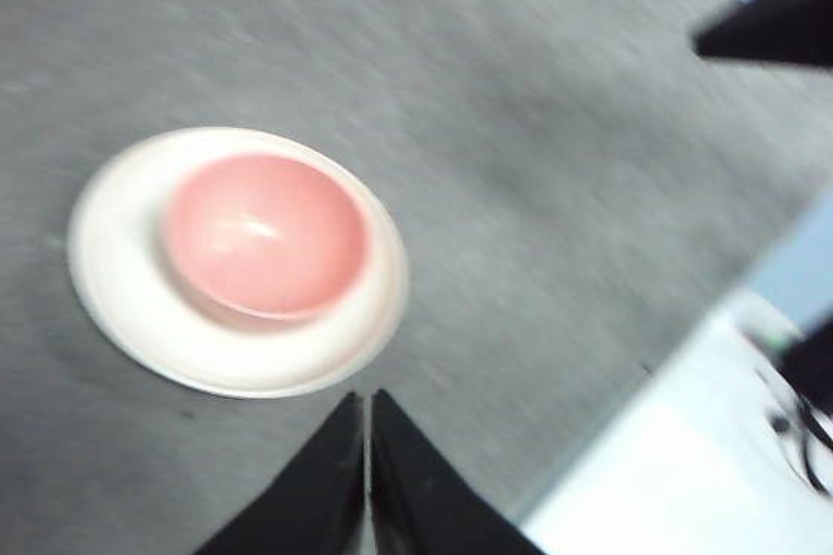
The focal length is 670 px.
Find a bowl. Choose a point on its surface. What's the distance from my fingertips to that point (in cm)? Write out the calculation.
Where the fingertips would meet: pixel (373, 411), depth ≈ 12.3 cm
Bowl: pixel (262, 232), depth ≈ 45.2 cm
Forward = object depth − fingertip depth = 45.2 − 12.3 = 32.9 cm
Right of the fingertips ≈ -7.2 cm
Down from the fingertips ≈ -4.1 cm
Straight-line distance = √(forward² + right² + down²) = √(32.9² + (-7.2)² + (-4.1)²) = 33.9 cm
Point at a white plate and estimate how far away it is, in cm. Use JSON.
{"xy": [137, 307], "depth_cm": 39.9}
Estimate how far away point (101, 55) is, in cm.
52.2
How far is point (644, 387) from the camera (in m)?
0.476
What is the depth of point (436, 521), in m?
0.079
